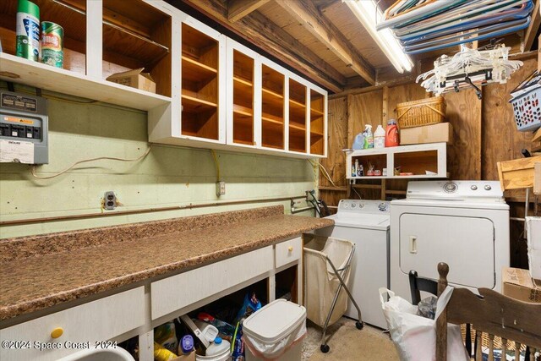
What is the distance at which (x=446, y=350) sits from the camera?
31.9 inches

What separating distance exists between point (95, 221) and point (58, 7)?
3.58 feet

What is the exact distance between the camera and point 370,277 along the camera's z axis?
222cm

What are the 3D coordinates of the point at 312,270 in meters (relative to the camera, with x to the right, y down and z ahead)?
(0.35, 0.75, 2.08)

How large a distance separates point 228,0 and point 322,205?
2.44 m

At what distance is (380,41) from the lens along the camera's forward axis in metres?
1.79

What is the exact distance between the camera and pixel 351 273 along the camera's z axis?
2.30 metres

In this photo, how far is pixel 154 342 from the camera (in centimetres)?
127

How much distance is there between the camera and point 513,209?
2270 millimetres

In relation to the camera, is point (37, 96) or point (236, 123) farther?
point (236, 123)

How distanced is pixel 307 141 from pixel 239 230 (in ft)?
4.08

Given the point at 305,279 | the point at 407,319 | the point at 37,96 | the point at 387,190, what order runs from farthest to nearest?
1. the point at 387,190
2. the point at 305,279
3. the point at 37,96
4. the point at 407,319

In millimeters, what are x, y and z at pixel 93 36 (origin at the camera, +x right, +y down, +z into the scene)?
(-853, -692, 1197)

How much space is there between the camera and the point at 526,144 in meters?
2.23

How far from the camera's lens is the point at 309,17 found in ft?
6.18

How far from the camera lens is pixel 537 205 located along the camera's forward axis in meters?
2.05

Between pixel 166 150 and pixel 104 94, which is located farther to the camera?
pixel 166 150

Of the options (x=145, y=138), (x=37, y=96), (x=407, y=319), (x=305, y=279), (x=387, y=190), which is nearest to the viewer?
(x=407, y=319)

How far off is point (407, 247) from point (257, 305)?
1315mm

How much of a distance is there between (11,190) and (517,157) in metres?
3.68

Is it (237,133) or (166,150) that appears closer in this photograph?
(166,150)

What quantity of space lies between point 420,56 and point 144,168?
9.91 feet

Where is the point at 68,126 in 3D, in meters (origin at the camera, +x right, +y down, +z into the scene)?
(-1.11, -0.30, 1.37)
